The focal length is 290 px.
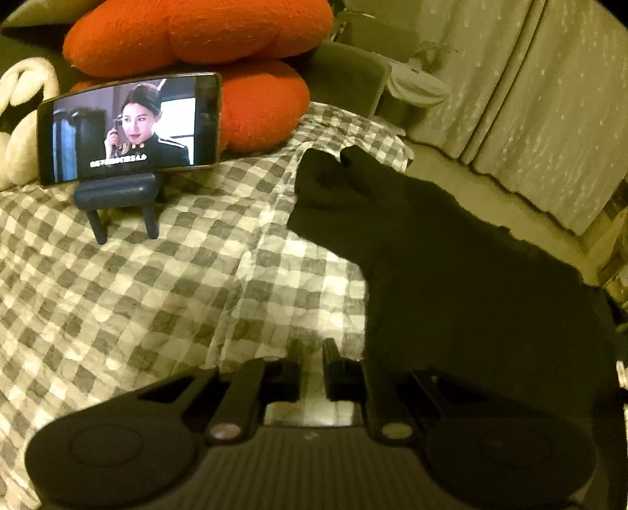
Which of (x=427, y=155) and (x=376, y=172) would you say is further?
(x=427, y=155)

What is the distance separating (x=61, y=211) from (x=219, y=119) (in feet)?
0.608

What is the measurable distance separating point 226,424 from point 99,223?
0.742ft

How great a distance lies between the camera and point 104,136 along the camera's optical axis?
0.546 feet

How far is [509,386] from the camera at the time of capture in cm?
19.2

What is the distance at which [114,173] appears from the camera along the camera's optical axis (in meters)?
0.182

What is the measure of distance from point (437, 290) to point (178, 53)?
0.339m

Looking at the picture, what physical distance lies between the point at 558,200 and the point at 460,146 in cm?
83.8

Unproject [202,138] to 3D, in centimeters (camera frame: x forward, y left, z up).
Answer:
(19.6, 8.2, 10.6)

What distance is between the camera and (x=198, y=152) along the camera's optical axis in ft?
0.657

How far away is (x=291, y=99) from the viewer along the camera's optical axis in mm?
322

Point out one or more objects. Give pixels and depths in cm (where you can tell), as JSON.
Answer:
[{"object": "black garment", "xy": [471, 274], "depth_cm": 26.4}, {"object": "white plush", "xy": [23, 154]}, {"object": "grey-and-white checked bedspread", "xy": [196, 294], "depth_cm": 20.4}, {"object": "small stand", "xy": [117, 192], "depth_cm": 18.1}]

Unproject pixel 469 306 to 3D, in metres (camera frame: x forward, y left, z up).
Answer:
(0.235, -0.142, -0.026)

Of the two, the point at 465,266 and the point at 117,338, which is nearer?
the point at 117,338

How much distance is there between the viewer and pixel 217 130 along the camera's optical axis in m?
0.198

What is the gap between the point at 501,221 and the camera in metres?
1.308

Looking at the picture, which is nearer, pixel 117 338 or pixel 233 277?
pixel 117 338

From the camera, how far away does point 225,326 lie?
0.607 ft
